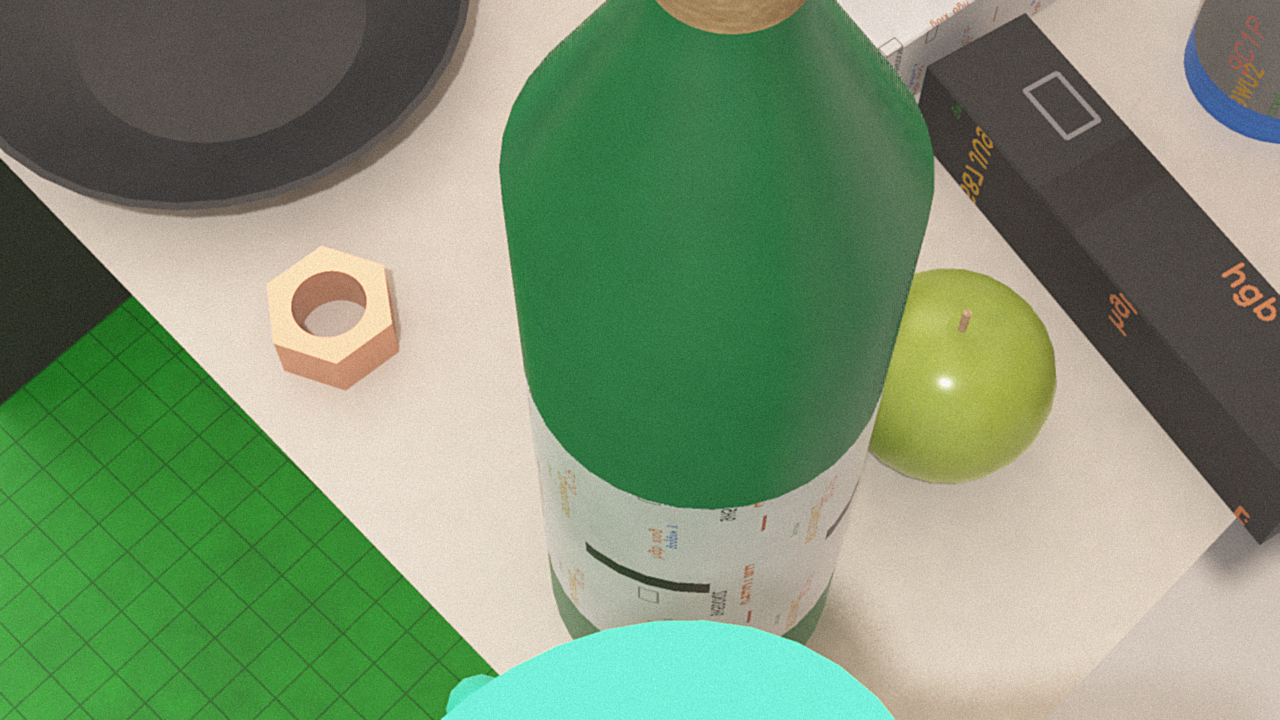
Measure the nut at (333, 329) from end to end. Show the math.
True size: about 4.8 cm
Edge pixels: (321, 246), (342, 389)
Apparent size = sqrt((342 - 321)^2 + (389 - 246)^2) = 145 px
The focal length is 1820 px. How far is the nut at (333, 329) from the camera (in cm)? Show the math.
Distance = focal length * true size / apparent size = 1820 * 4.8 / 145 = 60.2 cm
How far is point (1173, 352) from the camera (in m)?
0.566
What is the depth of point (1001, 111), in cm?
60.6
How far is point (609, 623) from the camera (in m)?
0.513
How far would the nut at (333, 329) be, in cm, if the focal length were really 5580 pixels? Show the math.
Distance = focal length * true size / apparent size = 5580 * 4.8 / 145 = 184.7 cm
